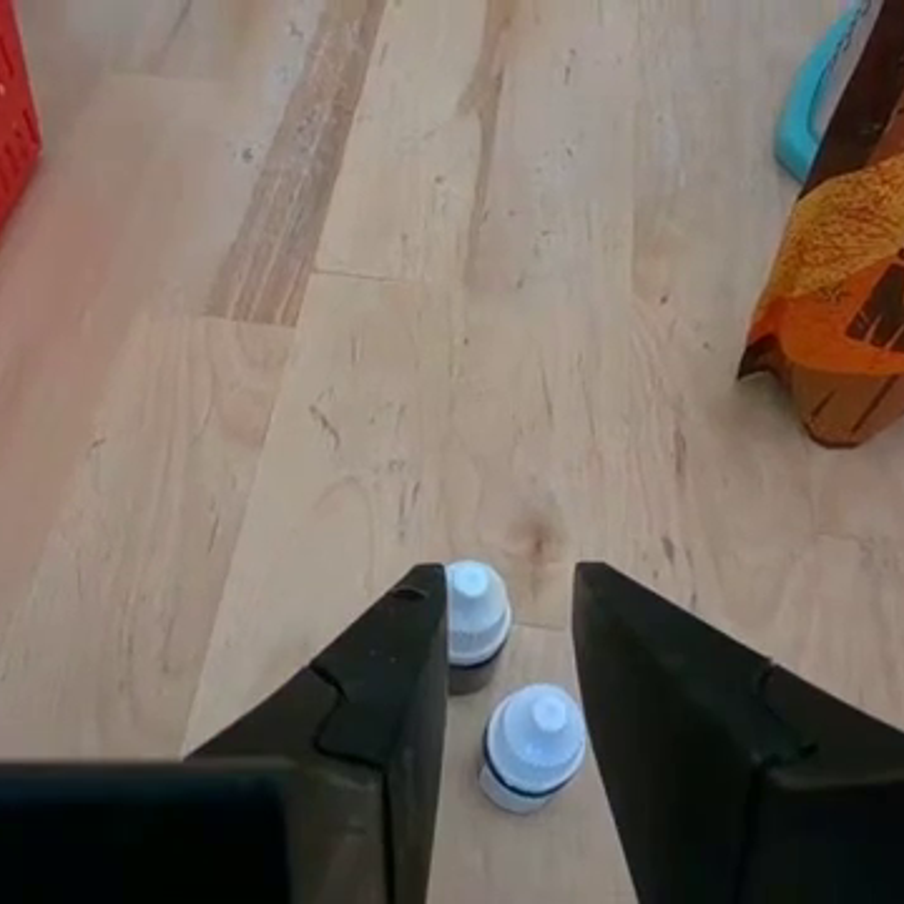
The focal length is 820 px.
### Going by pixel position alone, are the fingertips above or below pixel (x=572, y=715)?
above

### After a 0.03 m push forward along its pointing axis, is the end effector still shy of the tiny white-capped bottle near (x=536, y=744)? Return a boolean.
false

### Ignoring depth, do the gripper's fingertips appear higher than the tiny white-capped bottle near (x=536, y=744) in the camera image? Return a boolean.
true

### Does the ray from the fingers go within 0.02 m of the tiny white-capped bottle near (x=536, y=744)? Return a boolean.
false

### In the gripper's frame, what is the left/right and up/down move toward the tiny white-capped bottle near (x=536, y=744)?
0.007 m right and 0.037 m down

